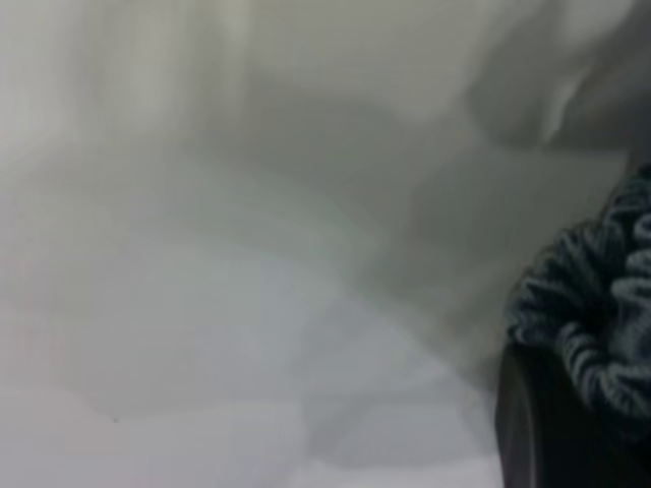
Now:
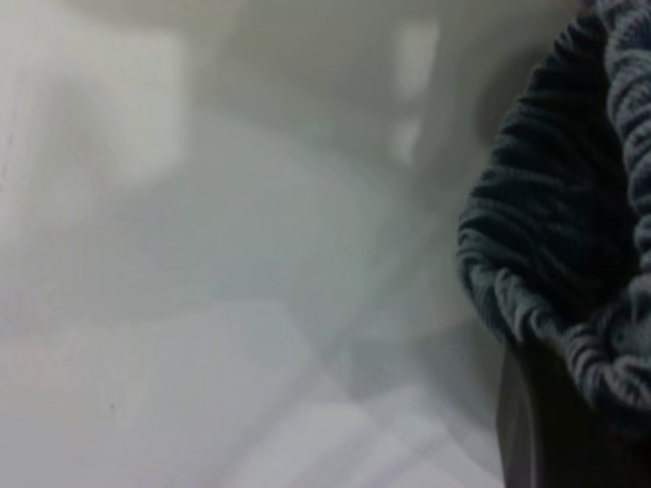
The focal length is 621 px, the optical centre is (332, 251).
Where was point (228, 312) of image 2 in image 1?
[282, 294]
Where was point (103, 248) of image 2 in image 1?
[122, 192]
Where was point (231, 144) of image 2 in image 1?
[317, 62]
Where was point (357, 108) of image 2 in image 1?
[504, 26]
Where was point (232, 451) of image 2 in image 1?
[265, 466]
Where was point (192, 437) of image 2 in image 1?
[217, 445]
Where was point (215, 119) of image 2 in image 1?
[299, 21]
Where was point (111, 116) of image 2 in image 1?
[149, 0]
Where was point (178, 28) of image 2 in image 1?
out of view
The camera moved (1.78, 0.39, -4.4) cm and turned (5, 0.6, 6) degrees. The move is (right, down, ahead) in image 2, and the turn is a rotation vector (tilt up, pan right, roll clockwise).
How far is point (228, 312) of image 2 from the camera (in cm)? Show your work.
In image 1: (282, 294)
Lens distortion: small
Without the rotation = (282, 294) rotated by (-5, -0.6, -6) degrees = (283, 354)
Parallax in x = 283 - 228 = 55 px
Pixels from centre = 283 - 332 = -49 px
Depth = (focal length * move right - pixels from centre * move ahead) / parallax = (621 * 1.78 - (-49) * (-4.4)) / 55 = (1105.38 - 215.6) / 55 = 889.78 / 55 = 16.2 cm
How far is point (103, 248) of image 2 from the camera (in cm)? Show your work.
In image 1: (122, 192)
Lens distortion: small
Without the rotation = (122, 192) rotated by (-5, -0.6, -6) degrees = (113, 269)
Parallax in y = 269 - 248 = 21 px
Pixels from centre = 269 - 251 = 18 px
Depth = (focal length * move down - pixels from centre * move ahead) / parallax = (621 * 0.39 - 18 * (-4.4)) / 21 = (242.19 - (-79.2)) / 21 = 321.39 / 21 = 15.3 cm
